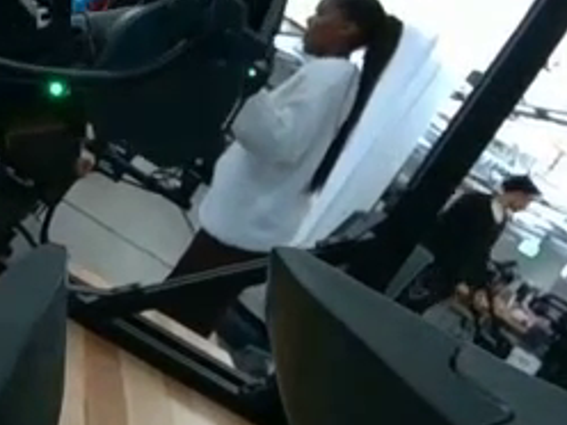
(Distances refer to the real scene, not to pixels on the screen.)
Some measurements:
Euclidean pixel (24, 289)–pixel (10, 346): 1.5 cm
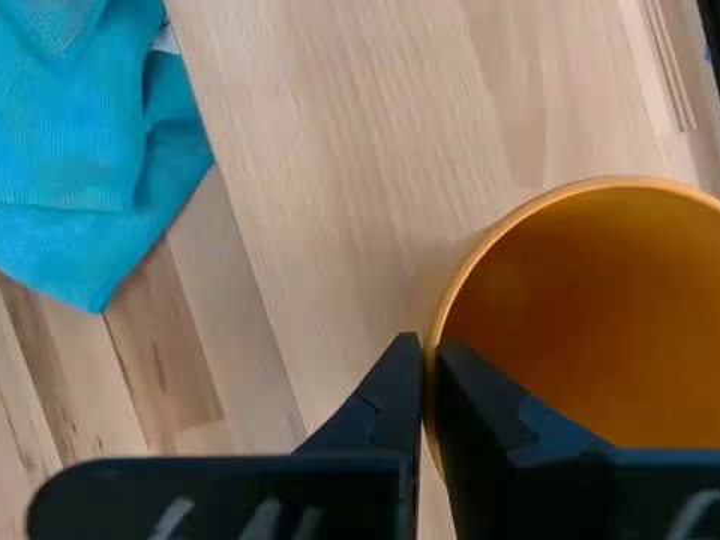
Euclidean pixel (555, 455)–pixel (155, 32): 25.3 cm
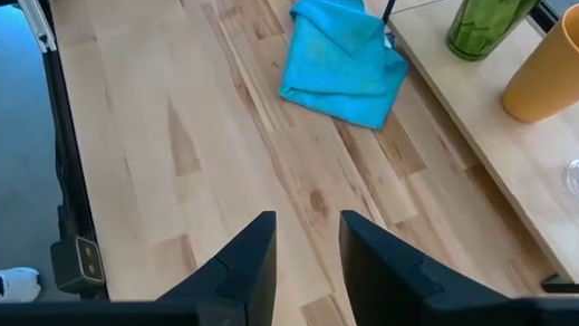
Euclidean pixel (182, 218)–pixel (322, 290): 18.1 cm
